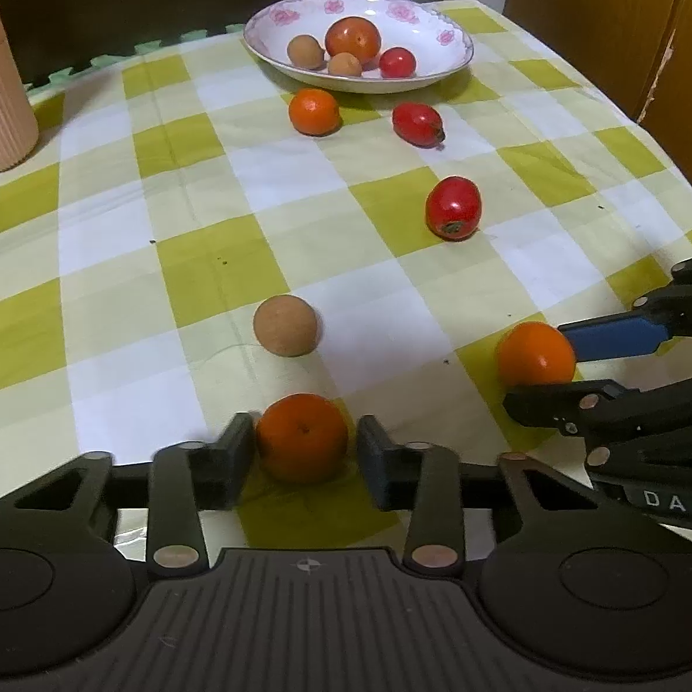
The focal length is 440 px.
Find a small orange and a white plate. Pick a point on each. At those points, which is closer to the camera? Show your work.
Small orange: pixel (304, 431), depth ≈ 14.1 cm
White plate: pixel (441, 47), depth ≈ 30.7 cm
Depths: 14.1 < 30.7
Closer: small orange
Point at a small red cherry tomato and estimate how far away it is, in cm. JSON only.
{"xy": [398, 63], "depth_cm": 27.4}
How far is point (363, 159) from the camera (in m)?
0.255
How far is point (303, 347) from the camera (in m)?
0.182
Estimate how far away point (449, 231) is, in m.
0.214
